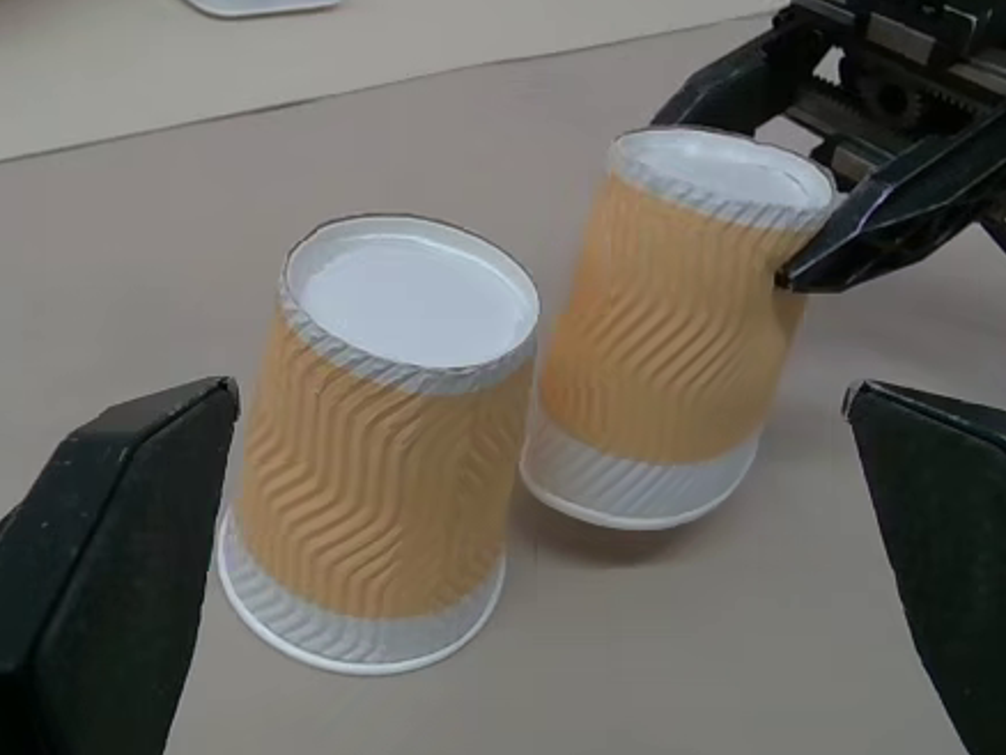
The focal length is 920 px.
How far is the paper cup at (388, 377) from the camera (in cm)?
20.2
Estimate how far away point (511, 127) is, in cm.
43.7
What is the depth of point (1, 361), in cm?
25.7
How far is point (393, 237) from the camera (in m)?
0.19
